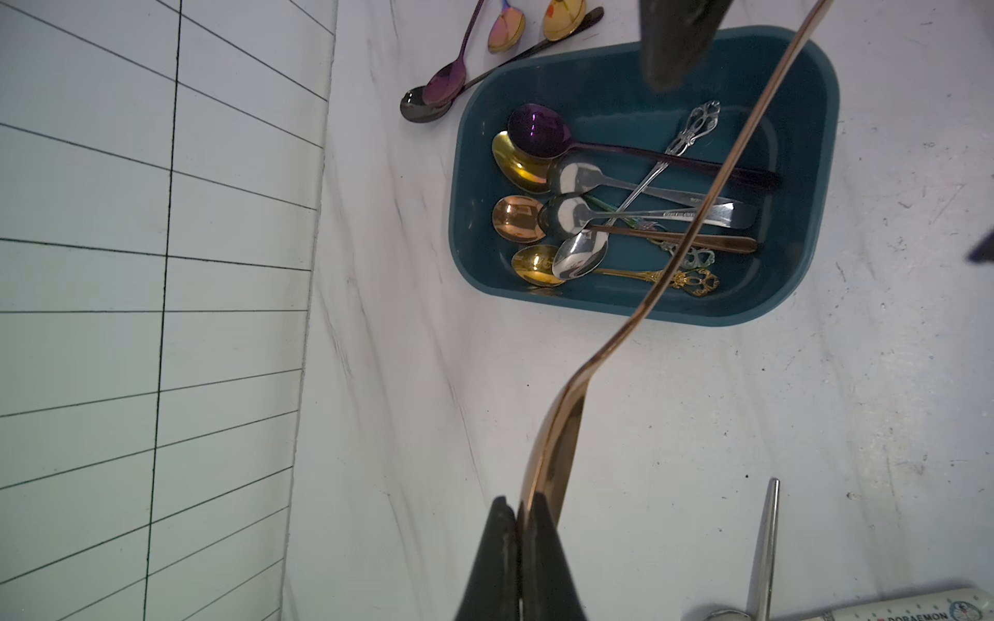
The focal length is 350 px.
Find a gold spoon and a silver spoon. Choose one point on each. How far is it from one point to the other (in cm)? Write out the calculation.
Gold spoon: at (526, 171), depth ≈ 28.9 cm
Silver spoon: at (574, 175), depth ≈ 28.2 cm
Difference across the image ≈ 3.9 cm
Depth difference = 28.9 - 28.2 = 0.7 cm
Straight-line distance = sqrt(difference across the image^2 + depth difference^2) = sqrt(3.9^2 + 0.7^2) = 4.0 cm
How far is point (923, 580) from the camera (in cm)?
22.2
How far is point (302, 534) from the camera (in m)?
0.457
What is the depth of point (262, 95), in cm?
38.6
